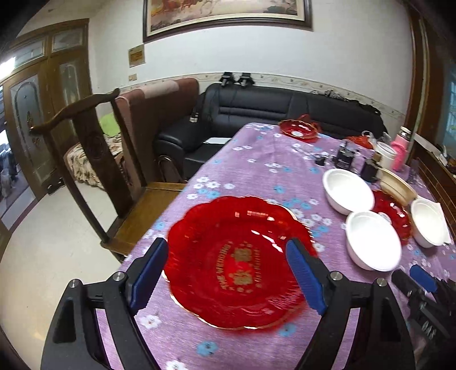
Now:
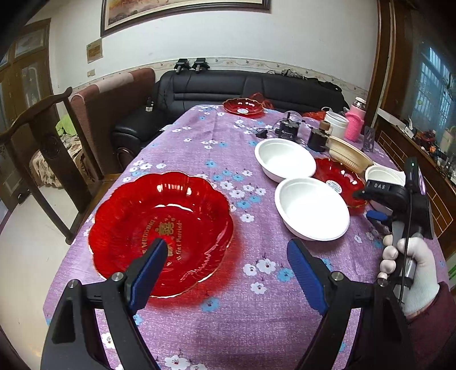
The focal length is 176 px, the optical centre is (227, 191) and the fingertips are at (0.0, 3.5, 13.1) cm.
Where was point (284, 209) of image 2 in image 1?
[352, 242]
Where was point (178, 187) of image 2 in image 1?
[258, 213]
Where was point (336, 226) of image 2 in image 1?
[391, 258]
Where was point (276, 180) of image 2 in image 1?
[341, 211]
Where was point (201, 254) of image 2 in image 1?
[282, 283]
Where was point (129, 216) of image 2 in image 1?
[202, 238]
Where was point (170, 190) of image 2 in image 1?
[249, 216]
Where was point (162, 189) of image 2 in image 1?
[240, 214]
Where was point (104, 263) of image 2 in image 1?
[176, 285]
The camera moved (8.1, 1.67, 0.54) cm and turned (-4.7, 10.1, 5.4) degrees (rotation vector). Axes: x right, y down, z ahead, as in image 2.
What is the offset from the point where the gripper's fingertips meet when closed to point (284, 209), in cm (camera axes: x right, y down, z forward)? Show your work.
Match in image 1: (352, 242)
Lens distortion: too large to triangulate
Estimated depth ≈ 27.9 cm
Right of the camera ≈ 9.3 cm
Down from the camera ≈ 3.0 cm
From the fingertips = (right, down, depth) − fingertips = (9.3, 3.0, 27.9) − (0.0, 3.5, 13.1) = (9.3, -0.5, 14.8) cm
Between the fingers? no
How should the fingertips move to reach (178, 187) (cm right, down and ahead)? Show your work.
Match in image 1: (258, 213)
Lens distortion: small
Corrected for the turn = (258, 213) rotated by (4.7, -10.1, -5.4) degrees = (228, 197)
Parallax in x = 228 − 178 = 50 px
Pixels from centre = 228 − 227 = 1 px
Depth = (focal length × move right − pixels from centre × move ahead) ÷ parallax = (176 × 8.1 − 1 × 0.54) ÷ 50 = (1425.6 − 0.54) ÷ 50 = 1425.06 ÷ 50 = 28.5 cm
Right of the camera ≈ -8.2 cm
Down from the camera ≈ -0.8 cm
From the fingertips = (right, down, depth) − fingertips = (-8.2, -0.8, 28.5) − (0.0, 3.5, 13.1) = (-8.2, -4.3, 15.4) cm
Between the fingers? no
